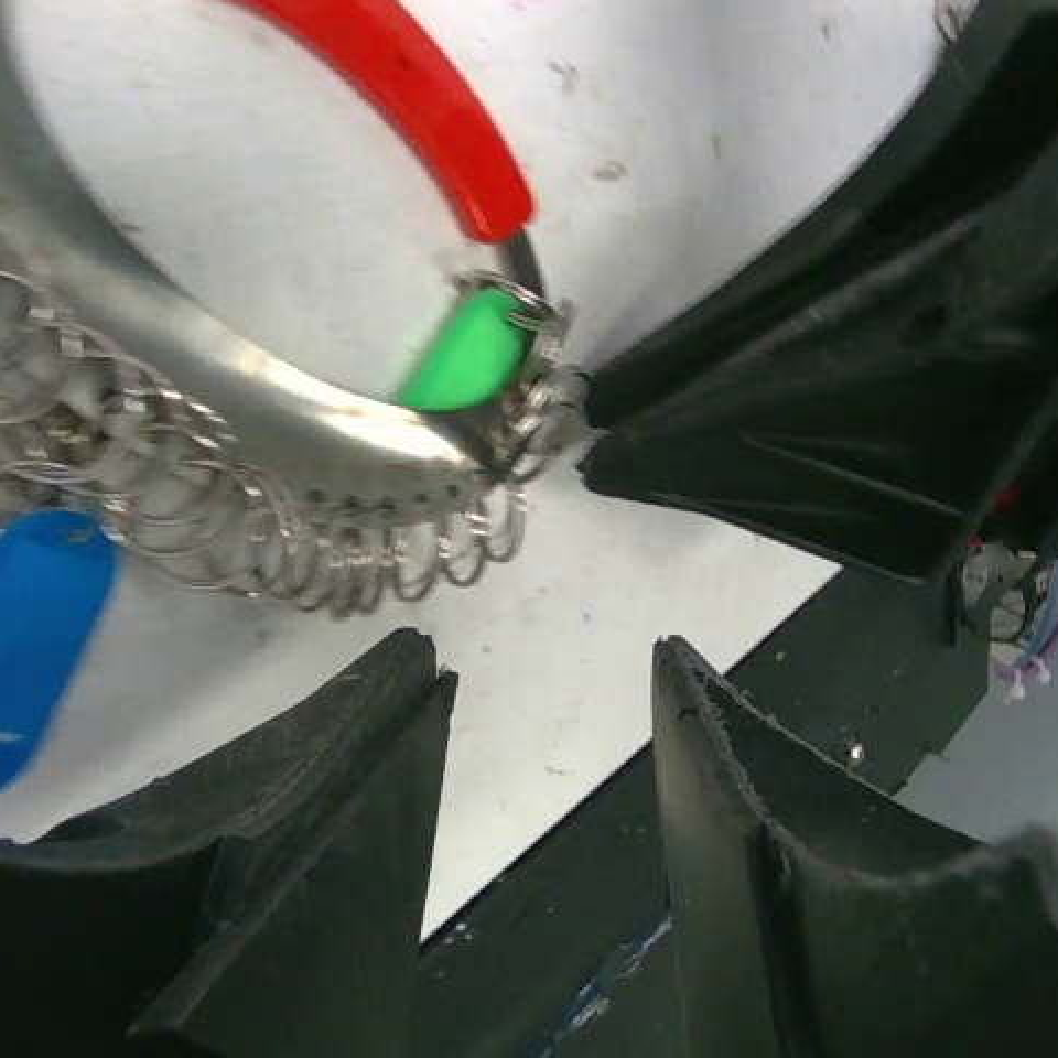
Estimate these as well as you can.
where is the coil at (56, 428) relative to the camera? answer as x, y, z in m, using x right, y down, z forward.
-0.082, -0.018, 0.149
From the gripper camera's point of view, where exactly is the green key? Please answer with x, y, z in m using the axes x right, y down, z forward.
-0.020, -0.040, 0.202
